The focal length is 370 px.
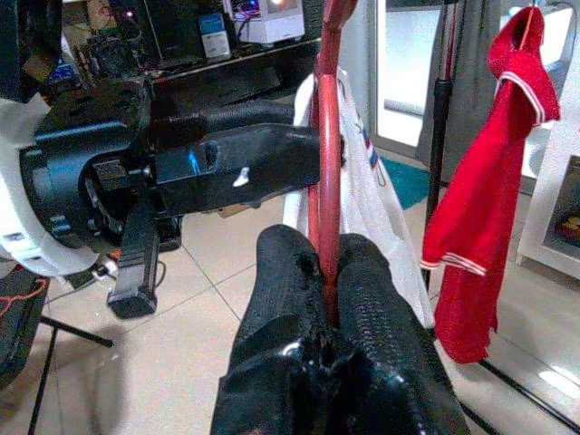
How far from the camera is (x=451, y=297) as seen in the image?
0.761 m

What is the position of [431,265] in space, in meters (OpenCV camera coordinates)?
(0.240, 0.090, 0.611)

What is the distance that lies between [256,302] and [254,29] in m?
1.504

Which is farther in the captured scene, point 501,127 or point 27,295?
point 27,295

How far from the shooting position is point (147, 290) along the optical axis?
11.1 centimetres

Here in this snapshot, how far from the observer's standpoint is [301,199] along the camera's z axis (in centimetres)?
12.9

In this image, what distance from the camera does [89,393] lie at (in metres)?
0.987

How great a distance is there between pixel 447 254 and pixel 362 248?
571 mm

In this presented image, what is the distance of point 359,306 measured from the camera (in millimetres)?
66

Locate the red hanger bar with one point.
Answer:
(326,163)

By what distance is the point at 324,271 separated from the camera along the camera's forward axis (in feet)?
0.267

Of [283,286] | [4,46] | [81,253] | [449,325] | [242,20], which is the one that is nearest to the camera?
[283,286]

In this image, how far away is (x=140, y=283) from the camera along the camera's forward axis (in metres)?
0.110

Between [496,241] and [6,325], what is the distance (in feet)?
3.437

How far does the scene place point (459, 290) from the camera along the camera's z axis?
28.32 inches

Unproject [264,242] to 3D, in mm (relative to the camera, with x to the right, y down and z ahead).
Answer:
(-6, 8, 90)

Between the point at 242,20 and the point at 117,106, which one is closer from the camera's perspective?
the point at 117,106

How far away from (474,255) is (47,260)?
2.017ft
